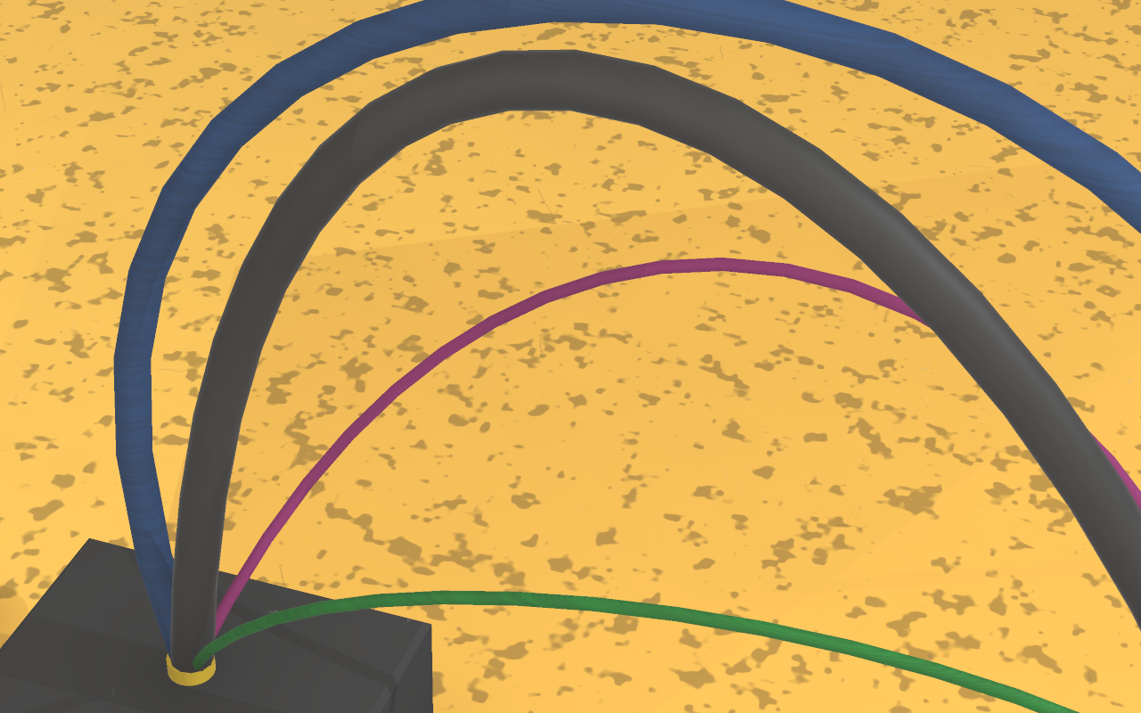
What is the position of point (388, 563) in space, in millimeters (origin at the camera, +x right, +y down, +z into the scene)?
(-66, 75, 783)

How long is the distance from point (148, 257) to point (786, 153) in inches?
8.40

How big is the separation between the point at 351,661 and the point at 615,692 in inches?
4.30

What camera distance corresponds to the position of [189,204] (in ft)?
1.894

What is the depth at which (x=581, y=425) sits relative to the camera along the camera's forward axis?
0.853 meters

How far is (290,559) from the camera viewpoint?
78.4 centimetres

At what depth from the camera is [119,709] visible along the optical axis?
2.115ft

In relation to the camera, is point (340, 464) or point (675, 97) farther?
point (340, 464)

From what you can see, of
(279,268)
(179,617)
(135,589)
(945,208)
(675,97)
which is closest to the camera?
(675,97)

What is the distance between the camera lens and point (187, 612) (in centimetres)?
63.5

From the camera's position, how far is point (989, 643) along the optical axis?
756mm

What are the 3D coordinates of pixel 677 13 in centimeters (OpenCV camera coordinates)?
(2.5, -8.0, 50.3)

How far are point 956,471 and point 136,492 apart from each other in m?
0.344

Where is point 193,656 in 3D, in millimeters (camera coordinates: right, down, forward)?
(-113, 90, 646)

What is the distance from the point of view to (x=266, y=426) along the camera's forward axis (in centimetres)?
84.8

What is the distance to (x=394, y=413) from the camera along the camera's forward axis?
33.73 inches

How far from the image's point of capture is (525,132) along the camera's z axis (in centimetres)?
104.1

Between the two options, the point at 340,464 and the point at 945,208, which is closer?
the point at 340,464

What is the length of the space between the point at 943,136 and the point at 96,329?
16.43 inches

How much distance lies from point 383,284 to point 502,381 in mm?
86

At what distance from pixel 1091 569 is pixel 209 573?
0.339 m

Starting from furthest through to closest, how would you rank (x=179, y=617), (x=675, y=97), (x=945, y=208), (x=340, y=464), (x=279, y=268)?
(x=945, y=208) > (x=340, y=464) > (x=179, y=617) > (x=279, y=268) > (x=675, y=97)
